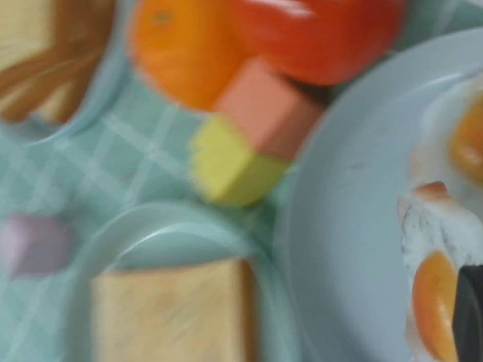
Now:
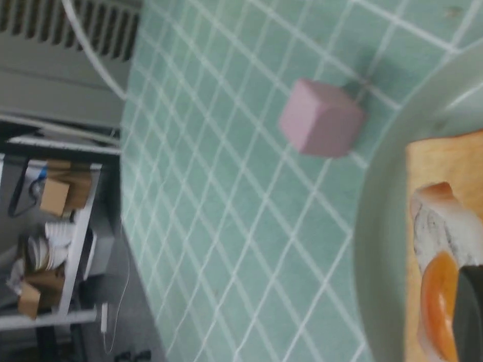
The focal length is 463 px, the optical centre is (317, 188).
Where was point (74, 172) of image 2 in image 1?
out of view
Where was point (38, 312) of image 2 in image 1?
out of view
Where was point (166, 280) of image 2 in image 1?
out of view
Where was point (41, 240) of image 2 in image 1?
out of view
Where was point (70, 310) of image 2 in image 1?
out of view
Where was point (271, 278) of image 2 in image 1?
out of view
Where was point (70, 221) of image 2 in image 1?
out of view
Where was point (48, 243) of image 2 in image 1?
out of view
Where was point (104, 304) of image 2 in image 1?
out of view
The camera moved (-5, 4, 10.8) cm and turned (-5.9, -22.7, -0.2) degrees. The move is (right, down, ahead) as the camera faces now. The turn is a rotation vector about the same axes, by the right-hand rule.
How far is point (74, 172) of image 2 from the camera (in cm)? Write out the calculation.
In image 1: out of view, so can't triangulate
Estimated depth ≈ 256.6 cm
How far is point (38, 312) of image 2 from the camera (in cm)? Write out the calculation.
In image 1: out of view, so can't triangulate
Estimated depth ≈ 286.5 cm
